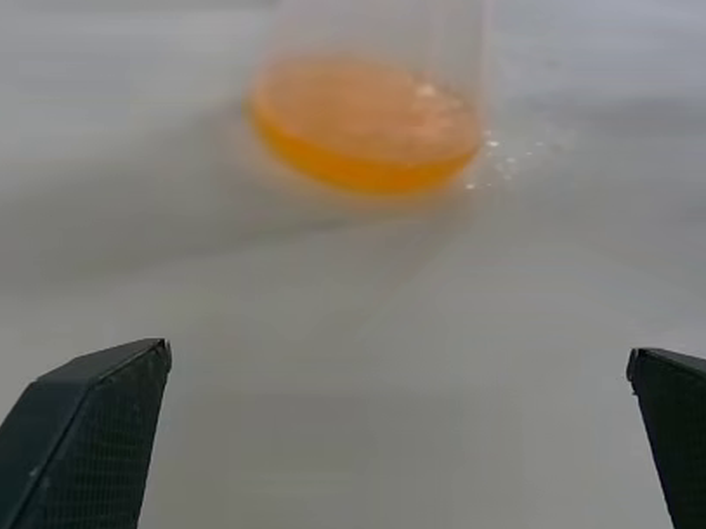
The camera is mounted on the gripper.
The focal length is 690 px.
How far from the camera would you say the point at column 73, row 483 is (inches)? approx. 2.6 inches
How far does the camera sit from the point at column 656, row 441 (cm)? approx. 9.5 centimeters
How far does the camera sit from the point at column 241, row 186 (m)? approx. 0.204 meters
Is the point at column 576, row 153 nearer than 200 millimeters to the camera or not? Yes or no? no
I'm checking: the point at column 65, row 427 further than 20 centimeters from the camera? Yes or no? no
